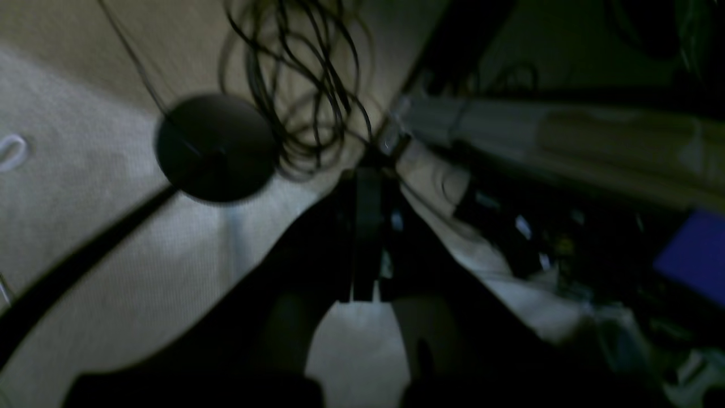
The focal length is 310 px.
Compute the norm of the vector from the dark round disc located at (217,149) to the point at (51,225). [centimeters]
39.4 centimeters
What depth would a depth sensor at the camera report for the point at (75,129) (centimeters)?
61.0 centimeters
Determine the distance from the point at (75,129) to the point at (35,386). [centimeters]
70.9 centimeters
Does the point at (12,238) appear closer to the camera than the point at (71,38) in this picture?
nope
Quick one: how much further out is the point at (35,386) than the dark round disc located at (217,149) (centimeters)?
10.3 centimeters
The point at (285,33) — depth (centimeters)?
65.8 centimeters
